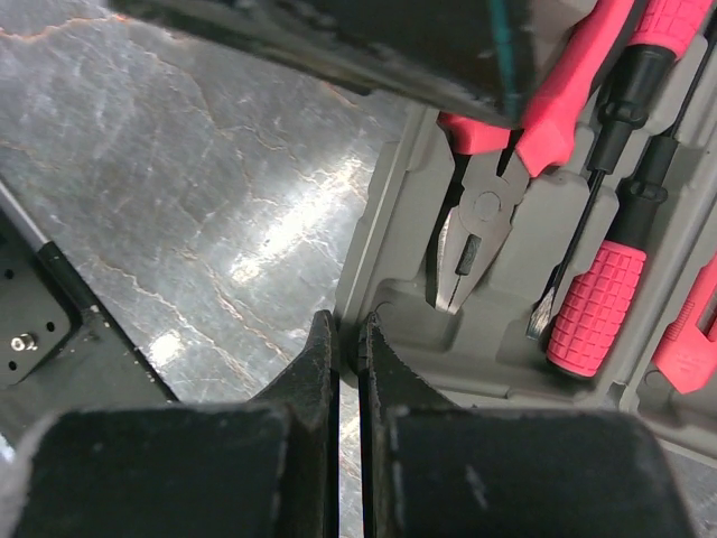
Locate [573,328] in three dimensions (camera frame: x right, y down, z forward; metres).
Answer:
(0.083, 0.022, 0.167)

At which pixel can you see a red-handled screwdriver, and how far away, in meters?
[594, 296], 0.164 meters

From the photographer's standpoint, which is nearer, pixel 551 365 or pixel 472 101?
pixel 472 101

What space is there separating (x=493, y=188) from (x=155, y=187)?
186 millimetres

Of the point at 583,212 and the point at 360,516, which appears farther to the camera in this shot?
the point at 583,212

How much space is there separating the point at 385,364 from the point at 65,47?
0.26 meters

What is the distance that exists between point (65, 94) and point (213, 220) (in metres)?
0.11

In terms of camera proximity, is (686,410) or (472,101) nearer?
(472,101)

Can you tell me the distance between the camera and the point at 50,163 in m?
0.25

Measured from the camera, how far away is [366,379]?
0.09m

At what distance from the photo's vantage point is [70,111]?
0.25 m

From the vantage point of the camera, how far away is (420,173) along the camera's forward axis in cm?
13.1

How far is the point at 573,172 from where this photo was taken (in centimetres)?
15.1

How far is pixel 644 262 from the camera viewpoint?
0.17 m

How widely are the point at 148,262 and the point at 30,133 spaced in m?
0.10

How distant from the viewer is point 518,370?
171 millimetres

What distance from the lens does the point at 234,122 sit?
0.742ft

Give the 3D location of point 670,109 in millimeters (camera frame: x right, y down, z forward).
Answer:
(109, -56, 150)
